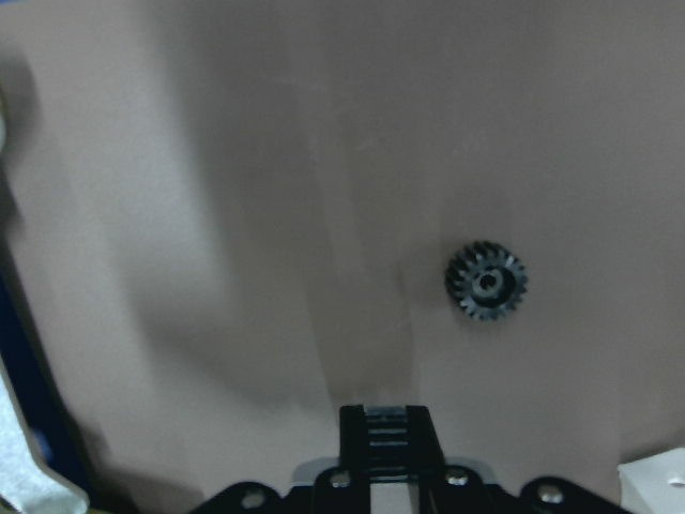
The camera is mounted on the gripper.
Vertically, in the gripper's view, how far is the bearing gear from the jaws' center line in metres? Use a full sentence. The gripper-frame vertical offset from the gripper line to the bearing gear comes out to 0.053 m up.
Camera-to-bearing gear range in metres? Use a full sentence. From the viewpoint of this photo, the bearing gear is 0.145 m away.
so is the bearing gear left of the tool tip or what
Return a boolean. false
